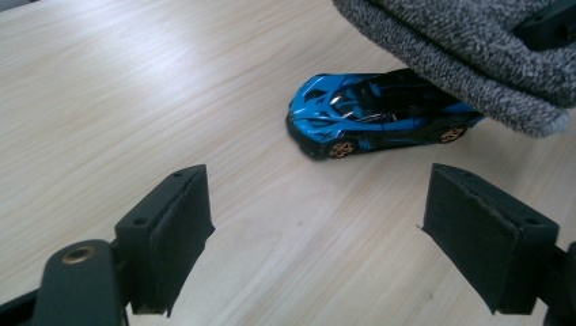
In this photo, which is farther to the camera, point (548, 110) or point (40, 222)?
point (40, 222)

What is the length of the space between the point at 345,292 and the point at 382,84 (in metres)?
0.146

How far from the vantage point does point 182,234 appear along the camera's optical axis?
0.260 feet

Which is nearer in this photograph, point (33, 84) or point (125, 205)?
point (125, 205)

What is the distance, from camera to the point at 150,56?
273mm

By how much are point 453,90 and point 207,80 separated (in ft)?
0.635

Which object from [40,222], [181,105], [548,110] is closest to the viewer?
[548,110]

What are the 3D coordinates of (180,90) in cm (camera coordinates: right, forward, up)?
(-9.2, 25.1, 6.2)

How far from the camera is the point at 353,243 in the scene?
0.185 m

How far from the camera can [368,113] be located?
0.704ft

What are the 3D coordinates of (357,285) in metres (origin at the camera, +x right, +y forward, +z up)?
(0.041, 0.172, -0.072)

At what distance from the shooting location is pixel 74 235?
17.9 centimetres

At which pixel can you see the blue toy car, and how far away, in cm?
[370, 113], 21.4 cm

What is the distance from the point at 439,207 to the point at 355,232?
0.104 metres

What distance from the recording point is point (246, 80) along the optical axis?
26.2 cm

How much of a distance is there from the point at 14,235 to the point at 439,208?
0.230 meters

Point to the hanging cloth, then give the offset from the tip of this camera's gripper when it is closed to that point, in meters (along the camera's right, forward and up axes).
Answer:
(474, 46), offset (0.076, 0.021, 0.061)

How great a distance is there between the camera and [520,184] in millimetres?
217

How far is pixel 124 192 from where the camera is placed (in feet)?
0.645
